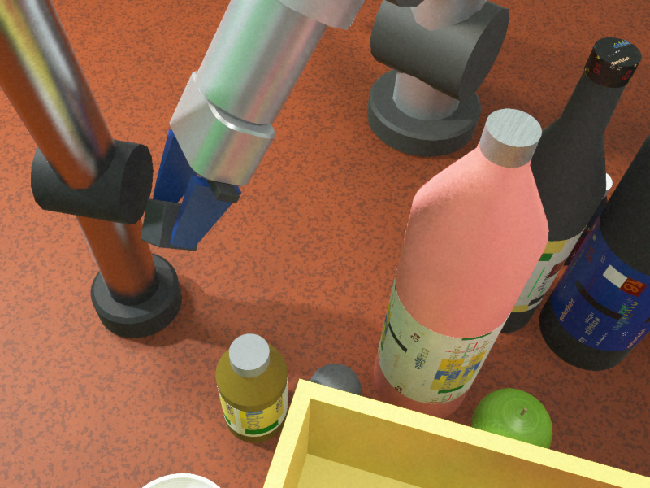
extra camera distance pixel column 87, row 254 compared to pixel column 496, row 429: 0.150 m.
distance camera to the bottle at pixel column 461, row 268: 0.379 m.
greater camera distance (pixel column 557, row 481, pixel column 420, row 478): Pixel column 420, row 478.
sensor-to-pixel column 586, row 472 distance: 0.423 m.
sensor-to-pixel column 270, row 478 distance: 0.411 m.
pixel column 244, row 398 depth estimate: 0.480 m.
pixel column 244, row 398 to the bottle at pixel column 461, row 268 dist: 0.203 m.
